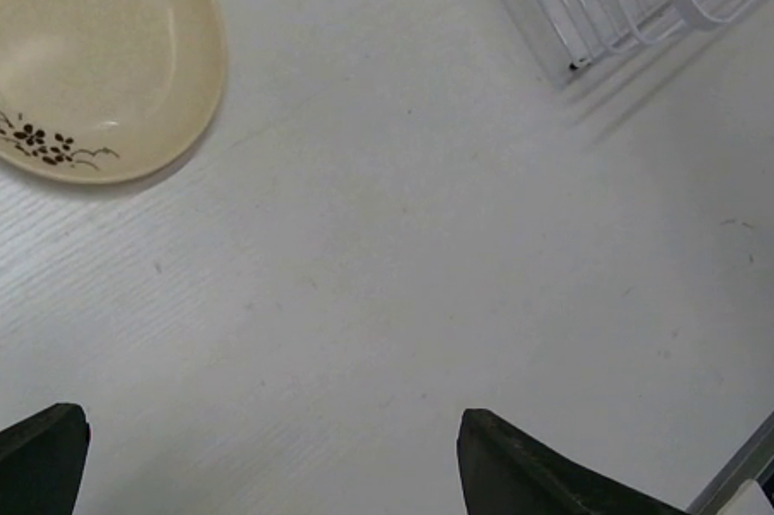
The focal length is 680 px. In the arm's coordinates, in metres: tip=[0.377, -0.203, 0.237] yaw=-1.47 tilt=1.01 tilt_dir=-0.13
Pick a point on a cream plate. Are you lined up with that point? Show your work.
Cream plate: at (71, 43)
Going straight down, the gripper lands at: (140, 410)
Error right in the image: about -0.043 m
Error up in the image: about 0.193 m
Image right, in the arm's axes = (cos(yaw), sin(yaw)) = (cos(-1.47), sin(-1.47)) = (0.101, -0.995)
Image up, in the arm's axes = (-sin(yaw), cos(yaw)) = (0.995, 0.101)
Move = error right * image right + error up * image up = -0.043 * (0.101, -0.995) + 0.193 * (0.995, 0.101) = (0.188, 0.062) m
Target = tip + move = (0.377, -0.203) + (0.188, 0.062) = (0.565, -0.141) m
Length of the move = sqrt(0.188^2 + 0.062^2) = 0.198 m
Lined up (within 0.02 m)? 0.198 >= 0.02, so no
